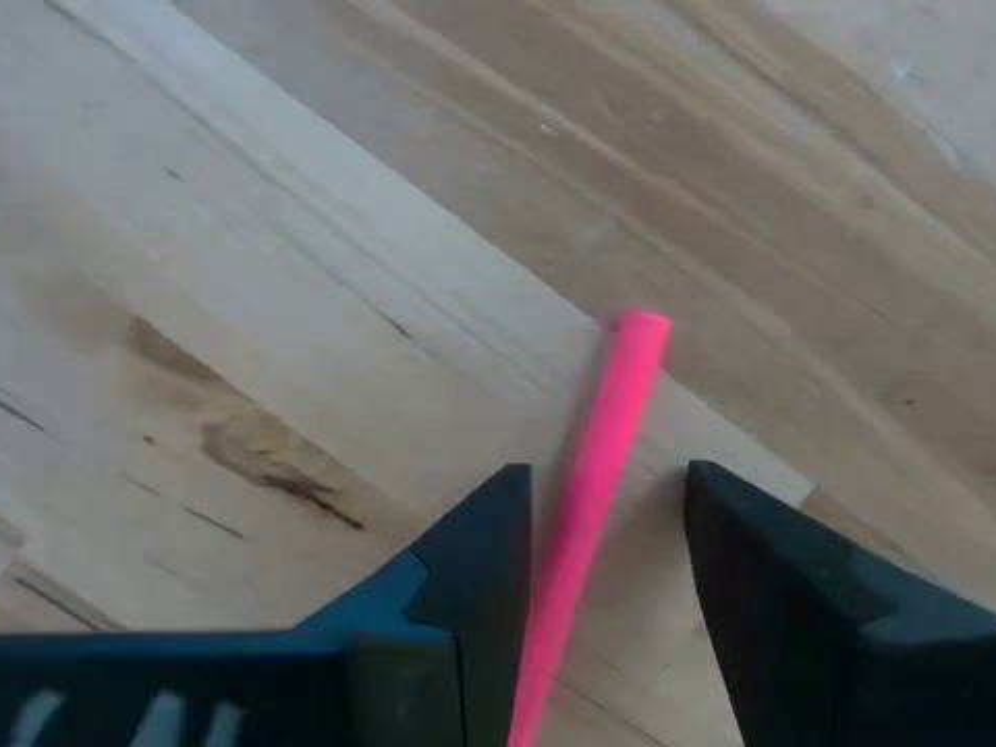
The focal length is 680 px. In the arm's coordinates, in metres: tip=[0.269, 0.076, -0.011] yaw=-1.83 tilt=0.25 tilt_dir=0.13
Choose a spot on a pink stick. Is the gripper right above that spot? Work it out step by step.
Pink stick: pixel (594, 467)
Going straight down, the gripper lands at: (620, 488)
Error right in the picture ≈ -0.004 m
Error up in the picture ≈ 0.004 m
Picture right, in the arm's axes = (cos(yaw), sin(yaw)) = (cos(-1.83), sin(-1.83)) = (-0.256, -0.967)
Picture up, in the arm's axes = (-sin(yaw), cos(yaw)) = (0.967, -0.256)
Move = error right × picture right + error up × picture up = -0.004 × (-0.256, -0.967) + 0.004 × (0.967, -0.256) = (0.005, 0.003) m
Goal = tip + move = (0.269, 0.076) + (0.005, 0.003) = (0.274, 0.079) m
Length of the move = √(0.005² + 0.003²) = 0.006 m
Lined up (within 0.02 m)? 0.006 < 0.02, so yes
